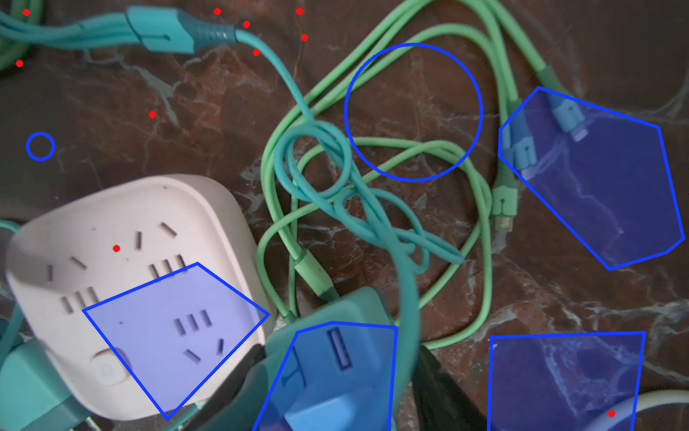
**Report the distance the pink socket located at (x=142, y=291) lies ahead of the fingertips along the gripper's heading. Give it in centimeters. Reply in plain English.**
Around 1.9 centimeters forward.

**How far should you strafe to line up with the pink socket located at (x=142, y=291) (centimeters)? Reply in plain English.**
Roughly 8.2 centimeters left.

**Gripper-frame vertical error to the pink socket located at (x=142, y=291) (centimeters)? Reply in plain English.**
That's 1.4 centimeters up, gripper frame.

